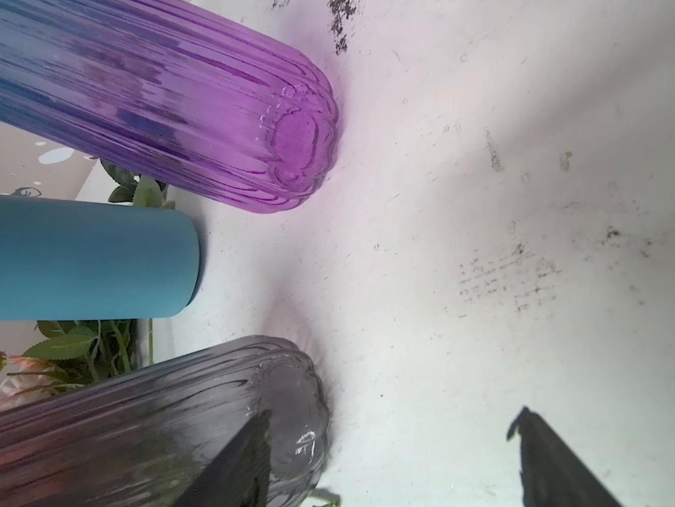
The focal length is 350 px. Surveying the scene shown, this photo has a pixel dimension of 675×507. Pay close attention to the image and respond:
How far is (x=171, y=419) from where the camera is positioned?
0.201m

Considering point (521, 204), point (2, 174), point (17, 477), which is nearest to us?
point (521, 204)

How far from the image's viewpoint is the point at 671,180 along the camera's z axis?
0.108 m

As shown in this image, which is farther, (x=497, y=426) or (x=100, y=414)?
(x=100, y=414)

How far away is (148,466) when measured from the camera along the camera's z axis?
0.191 m

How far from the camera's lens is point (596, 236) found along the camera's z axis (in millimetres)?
125

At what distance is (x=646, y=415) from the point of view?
112mm

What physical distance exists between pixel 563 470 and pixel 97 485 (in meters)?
0.196

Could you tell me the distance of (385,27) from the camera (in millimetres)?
213

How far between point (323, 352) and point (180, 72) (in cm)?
16.6

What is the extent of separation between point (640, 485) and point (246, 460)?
0.135 meters

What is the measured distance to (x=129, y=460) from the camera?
18.9cm

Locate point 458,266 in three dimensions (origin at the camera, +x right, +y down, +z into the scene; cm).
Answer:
(6.2, 0.6, 16.9)

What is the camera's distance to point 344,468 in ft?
0.715

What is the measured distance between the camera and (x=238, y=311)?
0.315 meters

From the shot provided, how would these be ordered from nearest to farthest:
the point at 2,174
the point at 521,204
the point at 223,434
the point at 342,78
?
the point at 521,204, the point at 223,434, the point at 342,78, the point at 2,174

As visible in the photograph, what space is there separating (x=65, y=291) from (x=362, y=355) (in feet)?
0.768

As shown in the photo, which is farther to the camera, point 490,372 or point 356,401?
point 356,401

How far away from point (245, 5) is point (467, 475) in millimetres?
399

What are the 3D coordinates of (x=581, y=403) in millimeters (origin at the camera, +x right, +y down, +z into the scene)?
(97, 56, 127)

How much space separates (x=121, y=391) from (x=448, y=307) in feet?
0.550

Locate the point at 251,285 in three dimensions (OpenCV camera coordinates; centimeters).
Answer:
(-6.7, 2.3, 30.4)

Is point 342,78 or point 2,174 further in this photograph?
point 2,174
